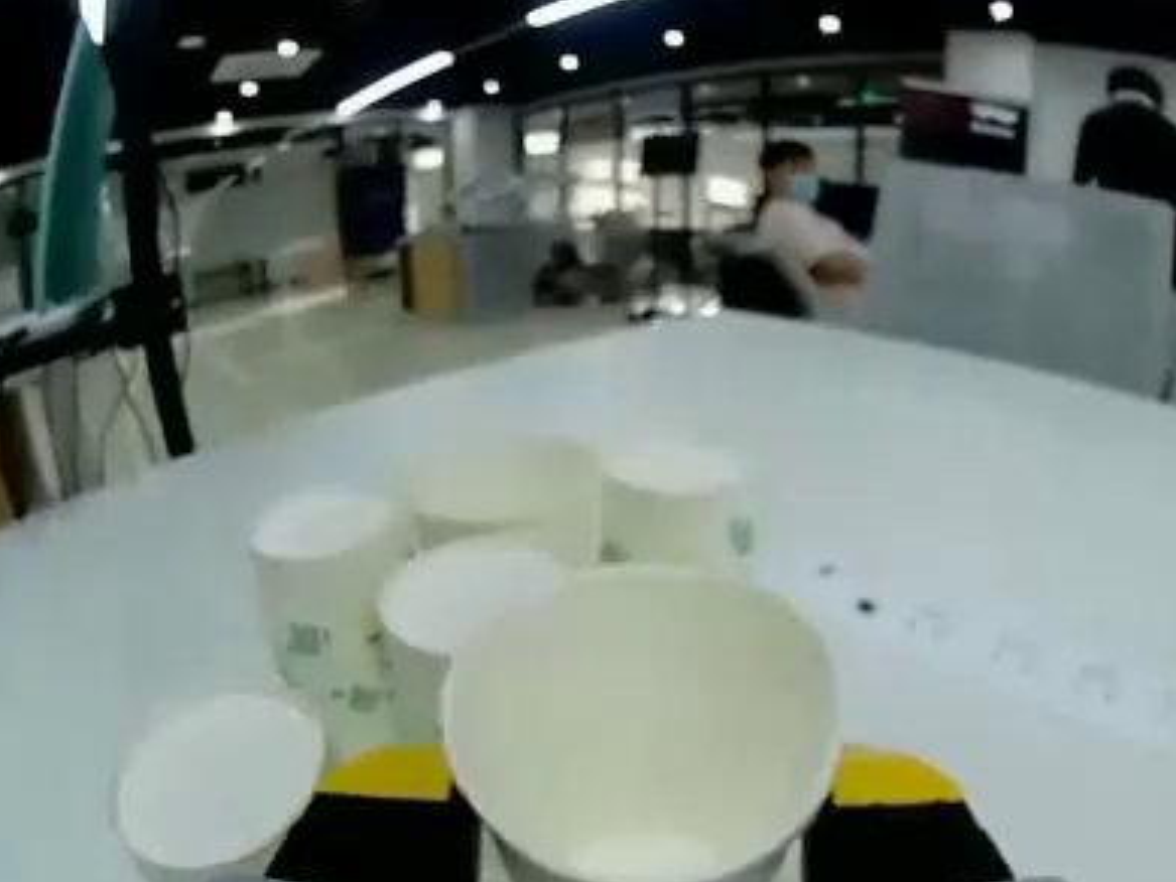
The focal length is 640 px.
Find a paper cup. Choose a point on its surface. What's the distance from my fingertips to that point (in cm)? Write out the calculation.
Where the fingertips would meet: pixel (684, 723), depth ≈ 12.8 cm
Paper cup: pixel (672, 496), depth ≈ 20.7 cm
Ahead = object depth − fingertip depth = 20.7 − 12.8 = 7.9 cm
Right of the fingertips ≈ 0.2 cm
Down from the fingertips ≈ -4.4 cm
Straight-line distance = √(ahead² + right² + down²) = √(7.9² + 0.2² + (-4.4)²) = 9.0 cm
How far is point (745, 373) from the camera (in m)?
0.656
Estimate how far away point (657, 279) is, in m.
4.919
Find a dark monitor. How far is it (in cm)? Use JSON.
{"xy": [666, 152], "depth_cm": 426.1}
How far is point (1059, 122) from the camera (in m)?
3.325
